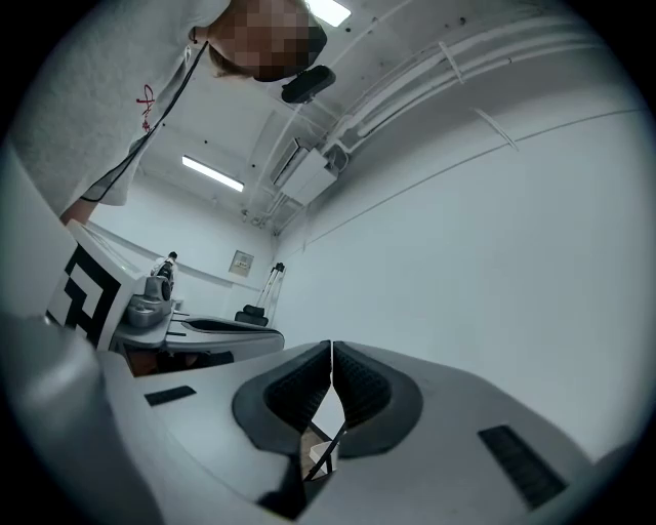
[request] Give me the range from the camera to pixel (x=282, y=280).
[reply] About 9.4 ft
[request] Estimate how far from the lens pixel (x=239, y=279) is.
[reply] About 11.5 ft
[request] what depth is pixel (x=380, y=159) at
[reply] About 5.4 ft
